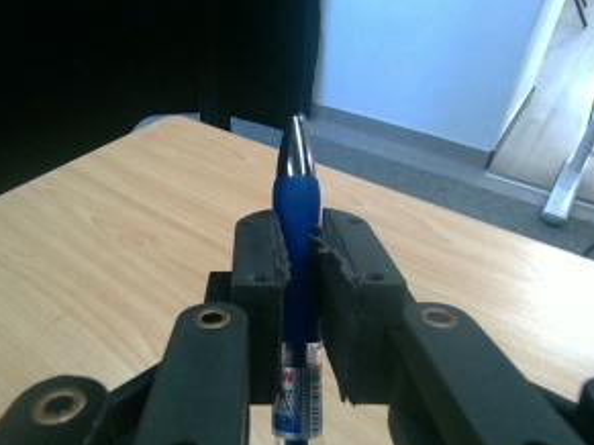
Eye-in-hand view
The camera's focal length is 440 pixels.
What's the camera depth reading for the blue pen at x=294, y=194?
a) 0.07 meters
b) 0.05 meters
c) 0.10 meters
c
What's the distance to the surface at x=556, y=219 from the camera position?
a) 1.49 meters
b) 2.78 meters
a
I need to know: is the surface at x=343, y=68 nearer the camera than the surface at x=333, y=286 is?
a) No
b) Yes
a
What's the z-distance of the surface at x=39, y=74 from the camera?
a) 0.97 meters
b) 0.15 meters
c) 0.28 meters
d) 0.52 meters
a
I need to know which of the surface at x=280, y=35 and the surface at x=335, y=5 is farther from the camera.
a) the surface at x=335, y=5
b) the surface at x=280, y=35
a
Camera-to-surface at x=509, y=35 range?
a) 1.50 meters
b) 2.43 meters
a
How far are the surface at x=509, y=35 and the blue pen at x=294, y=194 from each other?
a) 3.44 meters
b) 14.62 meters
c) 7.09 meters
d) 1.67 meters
d
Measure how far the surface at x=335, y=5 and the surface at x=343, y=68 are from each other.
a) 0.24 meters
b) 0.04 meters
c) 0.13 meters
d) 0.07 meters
a
